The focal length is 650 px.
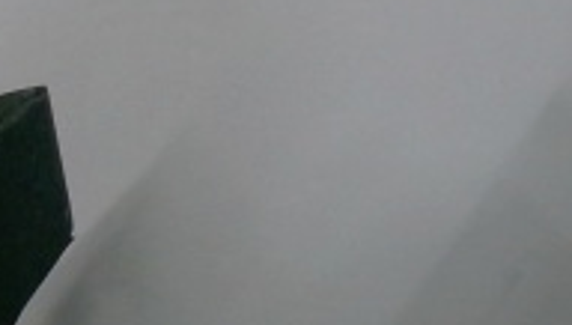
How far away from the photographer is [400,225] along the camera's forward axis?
0.365 feet

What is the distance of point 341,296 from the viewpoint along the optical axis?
10.7cm

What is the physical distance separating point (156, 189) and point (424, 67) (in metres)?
0.055

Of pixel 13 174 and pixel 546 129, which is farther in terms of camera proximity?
pixel 546 129

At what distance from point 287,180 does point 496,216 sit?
3.7 centimetres

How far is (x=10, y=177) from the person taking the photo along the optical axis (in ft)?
0.254

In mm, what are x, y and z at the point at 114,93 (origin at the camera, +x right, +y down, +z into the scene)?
(-32, -13, 122)

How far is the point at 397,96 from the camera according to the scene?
120mm

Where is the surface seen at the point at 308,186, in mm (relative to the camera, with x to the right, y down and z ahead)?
(4, 4, 114)

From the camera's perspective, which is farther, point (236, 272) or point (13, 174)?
point (236, 272)

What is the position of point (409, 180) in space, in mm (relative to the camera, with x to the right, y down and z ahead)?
(22, 3, 114)

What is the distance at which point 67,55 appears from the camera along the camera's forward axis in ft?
0.412

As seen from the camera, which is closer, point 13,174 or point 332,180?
point 13,174

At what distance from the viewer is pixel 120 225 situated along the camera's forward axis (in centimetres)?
11.3

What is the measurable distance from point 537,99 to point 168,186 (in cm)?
7.0

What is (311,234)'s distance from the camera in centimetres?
11.1

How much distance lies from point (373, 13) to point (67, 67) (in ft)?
0.197

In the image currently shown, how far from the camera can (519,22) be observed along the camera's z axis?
0.125m

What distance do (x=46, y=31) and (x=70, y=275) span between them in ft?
0.161

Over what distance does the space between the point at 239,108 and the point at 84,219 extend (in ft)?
0.109

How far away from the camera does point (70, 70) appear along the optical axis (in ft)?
0.408
